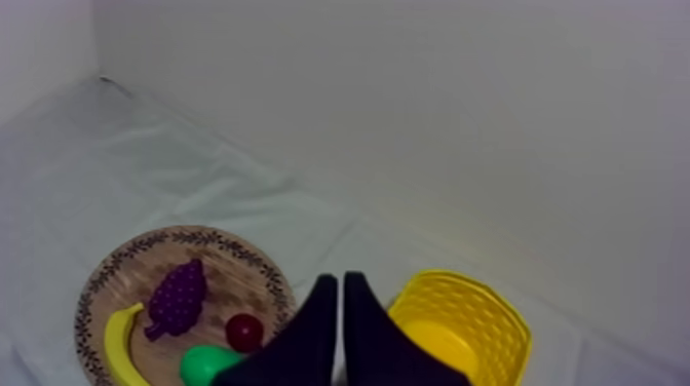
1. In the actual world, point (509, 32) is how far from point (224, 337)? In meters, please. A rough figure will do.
Estimated: 0.52 meters.
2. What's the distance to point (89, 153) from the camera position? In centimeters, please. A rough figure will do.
It's roughly 63 centimeters from the lens.
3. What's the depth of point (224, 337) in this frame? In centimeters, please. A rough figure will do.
About 47 centimeters from the camera.
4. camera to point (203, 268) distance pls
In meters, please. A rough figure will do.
The camera is 0.53 meters from point (203, 268).
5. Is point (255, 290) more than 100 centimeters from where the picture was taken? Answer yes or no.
No.
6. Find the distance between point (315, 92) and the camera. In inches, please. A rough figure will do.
It's roughly 24 inches from the lens.
